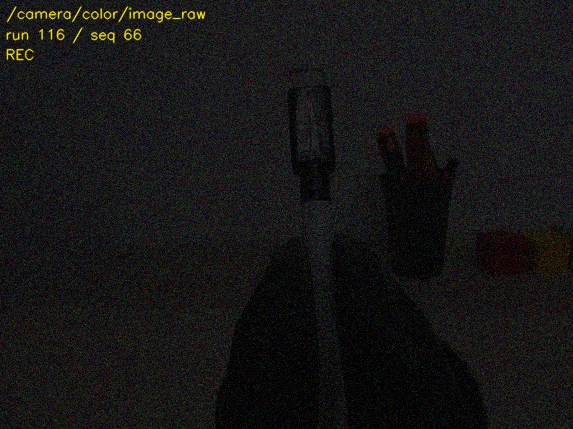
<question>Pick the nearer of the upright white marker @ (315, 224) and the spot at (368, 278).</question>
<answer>I'd say the spot at (368, 278).</answer>
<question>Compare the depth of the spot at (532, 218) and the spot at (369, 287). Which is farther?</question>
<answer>The spot at (532, 218) is the farther one.</answer>
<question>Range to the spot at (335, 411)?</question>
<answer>It's 0.082 m away.</answer>
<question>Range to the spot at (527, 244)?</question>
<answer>Around 0.391 m.</answer>
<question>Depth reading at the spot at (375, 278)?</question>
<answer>It's 0.071 m away.</answer>
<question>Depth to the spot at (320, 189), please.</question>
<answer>Depth: 0.102 m.</answer>
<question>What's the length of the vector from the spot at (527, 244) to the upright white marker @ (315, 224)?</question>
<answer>Estimated: 0.393 m.</answer>
